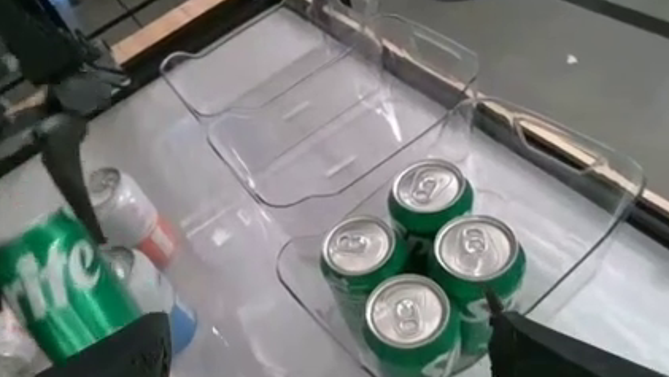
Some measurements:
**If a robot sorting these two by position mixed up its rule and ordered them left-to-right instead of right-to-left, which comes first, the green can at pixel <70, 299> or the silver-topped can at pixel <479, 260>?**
The green can

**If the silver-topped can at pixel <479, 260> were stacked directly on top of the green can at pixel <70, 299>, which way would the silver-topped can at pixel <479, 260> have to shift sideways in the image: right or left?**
Left

